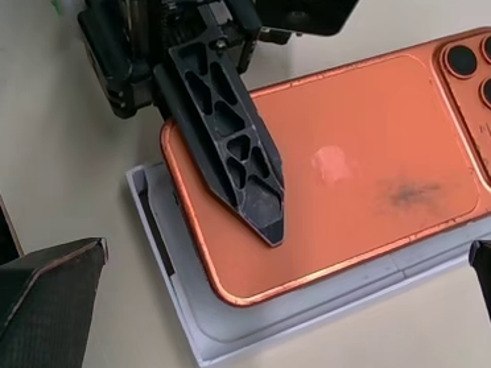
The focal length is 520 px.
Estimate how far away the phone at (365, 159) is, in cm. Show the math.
True span ≈ 7.7 cm
Endpoints: (331, 71), (399, 247)
Span in pixels = √((399 − 331)² + (247 − 71)²) = 189 px
Distance = focal length × true span ÷ span in pixels = 520 × 7.7 ÷ 189 = 21.2 cm
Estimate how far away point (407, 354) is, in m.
0.22
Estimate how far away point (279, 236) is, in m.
0.19
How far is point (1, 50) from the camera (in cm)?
27.9
